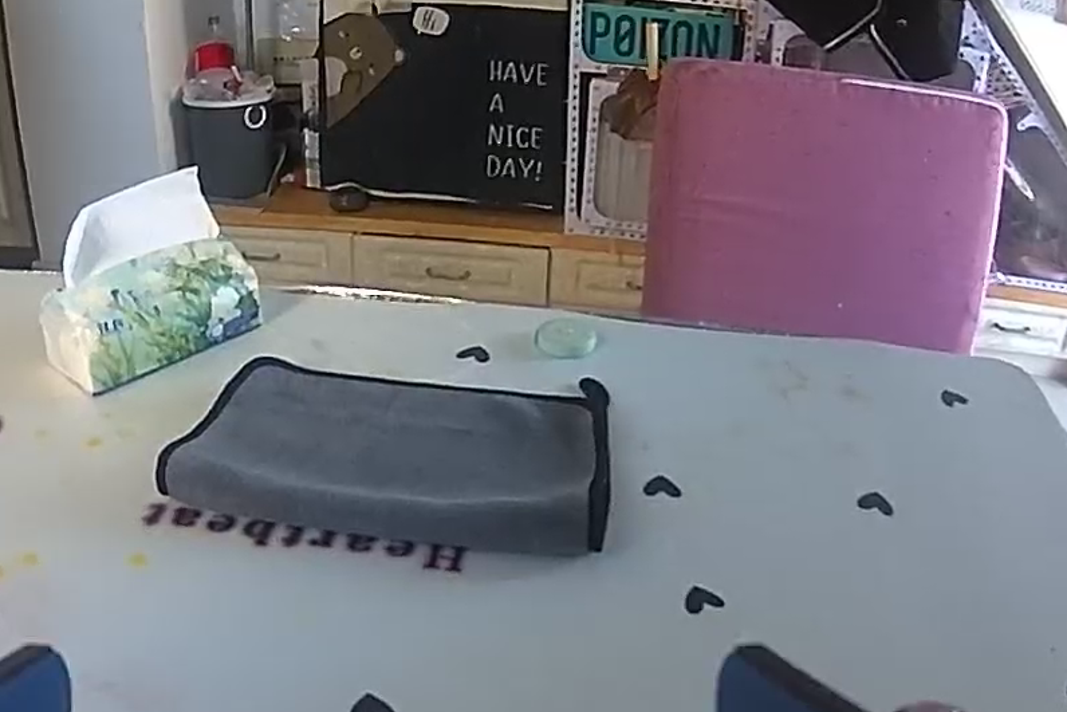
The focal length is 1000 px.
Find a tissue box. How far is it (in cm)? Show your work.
Location: (153, 309)
Edges: (47, 354), (251, 268)
Size in the image = √((251 - 47)² + (354 - 268)²) = 221 px
True size ≈ 19.1 cm
Distance = focal length · true size / size in the image = 1000 · 19.1 / 221 = 86.4 cm
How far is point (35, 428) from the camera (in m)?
0.757
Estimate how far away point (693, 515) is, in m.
0.656
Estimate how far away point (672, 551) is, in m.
0.625
